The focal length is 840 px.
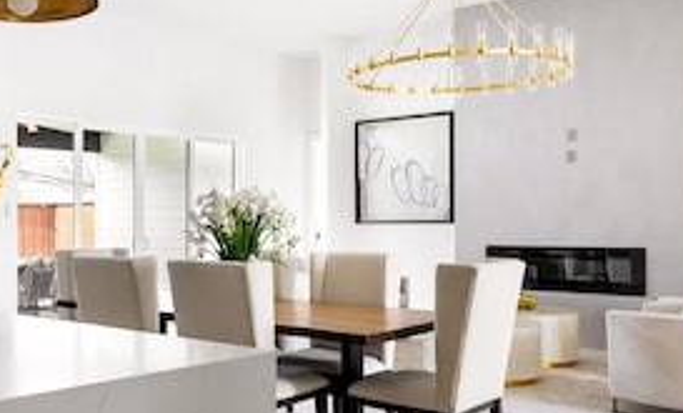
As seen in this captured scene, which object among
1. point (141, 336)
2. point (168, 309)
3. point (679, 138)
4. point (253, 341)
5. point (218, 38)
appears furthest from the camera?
point (218, 38)

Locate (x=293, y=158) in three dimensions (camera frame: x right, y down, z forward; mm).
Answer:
(-582, -538, 9844)

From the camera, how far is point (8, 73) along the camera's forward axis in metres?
6.64

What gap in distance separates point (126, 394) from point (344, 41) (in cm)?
808

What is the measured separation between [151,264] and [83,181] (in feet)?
13.0

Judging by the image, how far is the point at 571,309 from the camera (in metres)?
7.53

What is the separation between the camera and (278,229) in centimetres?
443

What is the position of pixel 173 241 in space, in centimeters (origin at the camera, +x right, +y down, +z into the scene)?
(-172, 36, 849)

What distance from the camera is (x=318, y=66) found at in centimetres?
1000

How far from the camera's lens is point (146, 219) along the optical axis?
26.8 ft

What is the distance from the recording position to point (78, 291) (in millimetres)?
4126

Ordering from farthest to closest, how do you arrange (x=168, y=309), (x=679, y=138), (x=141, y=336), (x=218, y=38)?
(x=218, y=38), (x=679, y=138), (x=168, y=309), (x=141, y=336)

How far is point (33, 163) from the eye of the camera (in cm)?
709

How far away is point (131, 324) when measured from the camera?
12.7 ft

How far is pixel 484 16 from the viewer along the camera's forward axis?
329 inches

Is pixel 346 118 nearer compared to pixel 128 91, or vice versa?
pixel 128 91

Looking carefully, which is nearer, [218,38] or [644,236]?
[644,236]

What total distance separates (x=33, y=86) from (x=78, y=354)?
5.63m

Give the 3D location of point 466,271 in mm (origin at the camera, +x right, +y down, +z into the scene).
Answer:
(451, 254, 3361)

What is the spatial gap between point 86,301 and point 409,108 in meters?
5.50

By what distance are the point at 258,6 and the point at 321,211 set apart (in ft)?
9.98

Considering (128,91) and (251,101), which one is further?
(251,101)

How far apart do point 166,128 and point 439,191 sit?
276 cm
